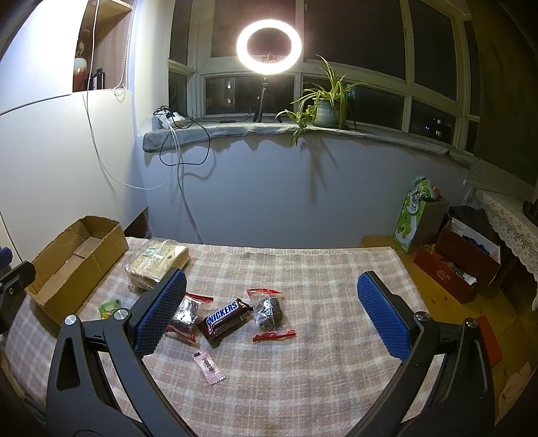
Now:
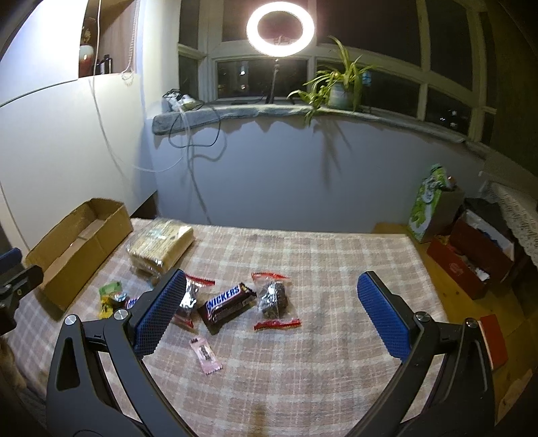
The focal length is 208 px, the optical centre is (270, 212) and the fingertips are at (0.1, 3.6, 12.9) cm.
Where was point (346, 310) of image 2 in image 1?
[337, 320]
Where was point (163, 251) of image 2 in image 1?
[162, 271]
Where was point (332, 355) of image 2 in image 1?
[326, 361]
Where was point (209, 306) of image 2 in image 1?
[209, 321]
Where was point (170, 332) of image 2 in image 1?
[173, 347]
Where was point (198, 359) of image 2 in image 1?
[202, 371]
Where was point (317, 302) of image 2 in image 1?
[309, 314]
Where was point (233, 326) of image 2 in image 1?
[232, 339]
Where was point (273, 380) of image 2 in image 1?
[273, 387]
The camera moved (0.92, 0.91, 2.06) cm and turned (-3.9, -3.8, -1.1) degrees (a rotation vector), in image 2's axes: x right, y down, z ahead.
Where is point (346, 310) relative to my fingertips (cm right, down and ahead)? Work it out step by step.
Same point in image 1: (337, 320)
Lens distortion: too large to triangulate
Depth by eye: about 24.1 cm
Right of the camera: about 10.1 cm
Down from the camera: about 13.1 cm
Offset = (right, down, depth) - fingertips = (10.1, 13.1, 24.1) - (0.1, 3.6, 12.9) = (10.0, 9.5, 11.2) cm
Is that point where the fingertips would close? no
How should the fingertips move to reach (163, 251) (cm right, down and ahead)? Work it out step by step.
Same point in image 1: (162, 271)
Lens distortion: too large to triangulate
Depth by eye: about 27.6 cm
Right of the camera: about -15.9 cm
Down from the camera: about 5.9 cm
Offset = (right, down, depth) - fingertips = (-15.9, 5.9, 27.6) - (0.1, 3.6, 12.9) = (-16.0, 2.3, 14.7) cm
Is that point where the fingertips would close? no
